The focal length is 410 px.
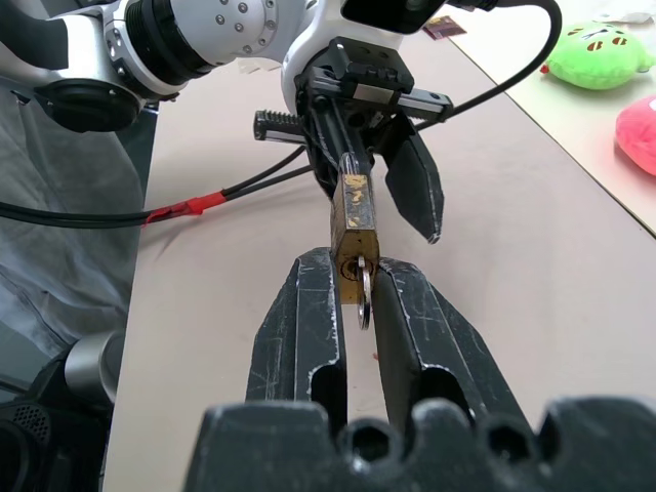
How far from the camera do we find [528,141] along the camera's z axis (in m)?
0.389

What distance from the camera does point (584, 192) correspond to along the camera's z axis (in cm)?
33.7

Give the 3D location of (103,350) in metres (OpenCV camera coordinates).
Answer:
(-0.200, 0.100, 0.368)

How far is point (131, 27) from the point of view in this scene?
0.842 feet

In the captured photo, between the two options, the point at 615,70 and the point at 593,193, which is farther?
the point at 615,70

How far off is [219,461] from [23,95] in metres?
0.328

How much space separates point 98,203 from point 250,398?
2.558 ft

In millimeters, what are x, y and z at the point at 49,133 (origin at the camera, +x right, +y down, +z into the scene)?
(-420, -166, 621)

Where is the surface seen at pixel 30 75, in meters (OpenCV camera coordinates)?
(-0.188, -0.107, 0.259)

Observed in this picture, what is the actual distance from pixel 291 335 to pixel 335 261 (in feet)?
0.110

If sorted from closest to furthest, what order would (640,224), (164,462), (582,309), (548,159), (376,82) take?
(376,82) → (164,462) → (582,309) → (640,224) → (548,159)

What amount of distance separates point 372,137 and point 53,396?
34.2cm

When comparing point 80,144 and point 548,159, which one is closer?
point 548,159

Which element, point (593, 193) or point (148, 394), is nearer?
point (148, 394)

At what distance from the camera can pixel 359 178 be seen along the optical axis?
10.8 centimetres

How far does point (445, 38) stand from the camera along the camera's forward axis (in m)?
0.566

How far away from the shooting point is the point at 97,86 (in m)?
0.272

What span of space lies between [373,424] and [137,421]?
244 mm

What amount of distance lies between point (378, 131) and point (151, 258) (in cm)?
22.2

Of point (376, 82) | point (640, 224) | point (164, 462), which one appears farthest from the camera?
point (640, 224)

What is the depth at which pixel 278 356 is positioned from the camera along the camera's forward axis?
63 mm

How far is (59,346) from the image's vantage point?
0.691m

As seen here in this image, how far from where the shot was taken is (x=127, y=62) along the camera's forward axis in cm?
26.8
